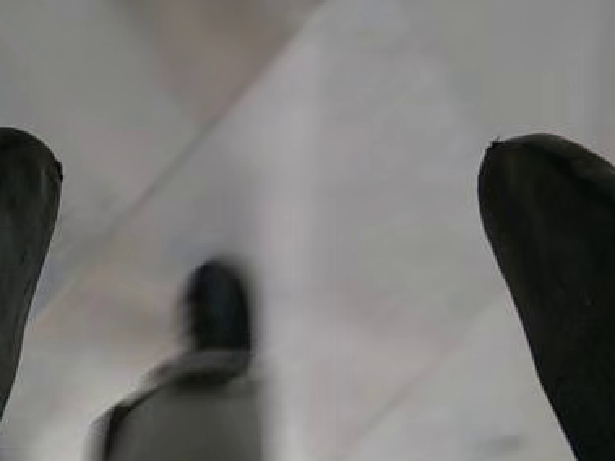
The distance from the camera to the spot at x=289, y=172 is 24.4 inches.
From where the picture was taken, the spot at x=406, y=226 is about 25.0 inches away.
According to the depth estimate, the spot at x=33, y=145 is 3.8 inches from the camera.
